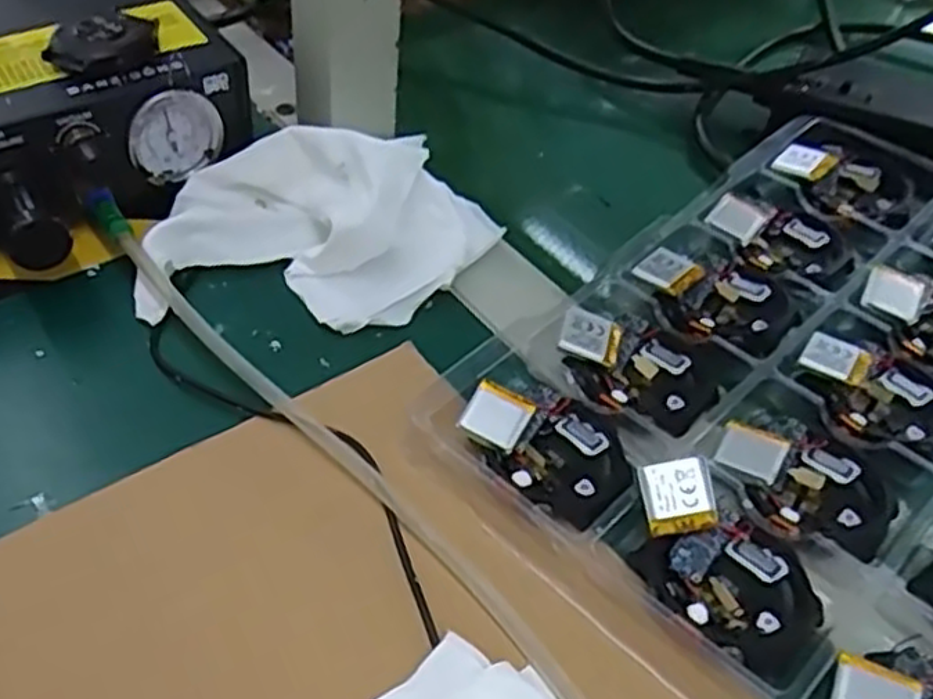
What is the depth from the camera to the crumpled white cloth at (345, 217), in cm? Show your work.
Opposite edges: (143, 234), (503, 234)
True span parallel to the image plane ≈ 15.7 cm
Apparent span = 503 - 143 = 360 px
Focal length ≈ 850 px
Distance = focal length × true span / apparent span = 850 × 15.7 / 360 = 37.1 cm
